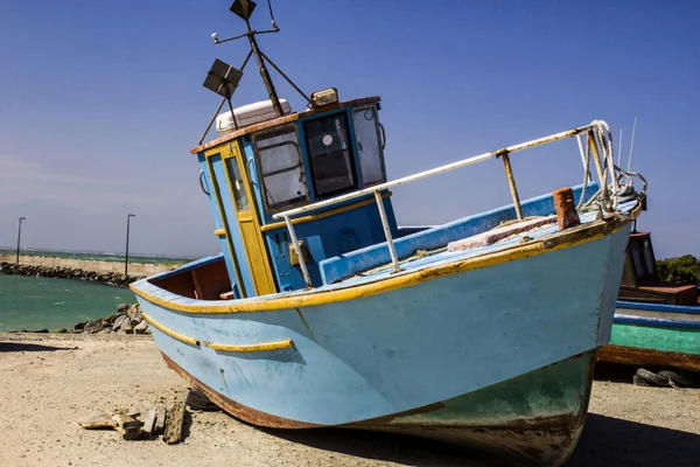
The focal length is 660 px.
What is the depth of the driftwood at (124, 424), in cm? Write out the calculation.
Edges: (113, 425), (142, 425)
Real size ≈ 28.4 cm
Apparent size = 142 - 113 = 29 px
Distance from the camera = focal length · real size / apparent size = 660 · 28.4 / 29 = 646.3 cm
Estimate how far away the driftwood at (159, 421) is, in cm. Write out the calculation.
Edges: (162, 404), (158, 434)
Real size ≈ 31.3 cm
Apparent size = √((162 - 158)² + (434 - 404)²) = 30 px
Distance from the camera = focal length · real size / apparent size = 660 · 31.3 / 30 = 688.6 cm
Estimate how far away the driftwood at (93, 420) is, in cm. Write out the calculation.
Edges: (77, 422), (112, 421)
Real size ≈ 36.5 cm
Apparent size = √((112 - 77)² + (422 - 421)²) = 35 px
Distance from the camera = focal length · real size / apparent size = 660 · 36.5 / 35 = 688.3 cm
